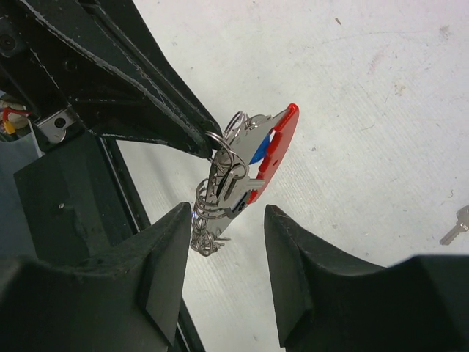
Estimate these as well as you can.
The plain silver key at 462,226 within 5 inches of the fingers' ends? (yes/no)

No.

